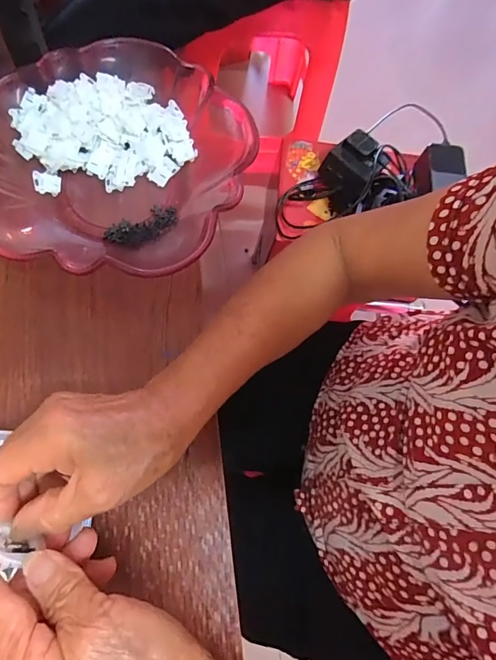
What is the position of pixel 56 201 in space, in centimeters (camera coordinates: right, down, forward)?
(-19.1, -12.7, 36.9)

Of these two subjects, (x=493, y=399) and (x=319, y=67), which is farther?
(x=319, y=67)

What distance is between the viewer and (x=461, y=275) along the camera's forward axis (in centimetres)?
26.7

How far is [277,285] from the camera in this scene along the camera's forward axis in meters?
0.309

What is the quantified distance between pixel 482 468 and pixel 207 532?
0.193 meters

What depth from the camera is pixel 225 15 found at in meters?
0.569

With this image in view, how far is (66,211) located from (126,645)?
1.111 ft

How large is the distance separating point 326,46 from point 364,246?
0.631 metres

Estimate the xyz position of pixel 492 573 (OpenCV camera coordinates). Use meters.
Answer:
(0.129, 0.132, 0.252)

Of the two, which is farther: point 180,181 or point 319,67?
point 319,67

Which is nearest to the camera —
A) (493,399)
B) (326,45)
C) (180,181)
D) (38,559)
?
(38,559)

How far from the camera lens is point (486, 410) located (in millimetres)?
263

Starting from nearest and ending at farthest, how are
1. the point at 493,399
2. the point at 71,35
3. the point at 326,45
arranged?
the point at 493,399 < the point at 71,35 < the point at 326,45

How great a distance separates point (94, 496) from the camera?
0.208m

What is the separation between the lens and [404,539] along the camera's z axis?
0.313 metres

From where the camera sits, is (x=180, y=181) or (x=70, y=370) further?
(x=180, y=181)

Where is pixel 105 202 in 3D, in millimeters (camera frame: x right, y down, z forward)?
(-144, -127, 378)

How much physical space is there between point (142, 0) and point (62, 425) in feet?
2.044

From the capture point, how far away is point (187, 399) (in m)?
0.244

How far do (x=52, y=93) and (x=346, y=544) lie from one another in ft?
1.611

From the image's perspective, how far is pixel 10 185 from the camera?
0.338 meters

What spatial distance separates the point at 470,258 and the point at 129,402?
0.708ft

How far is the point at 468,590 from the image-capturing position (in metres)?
0.267
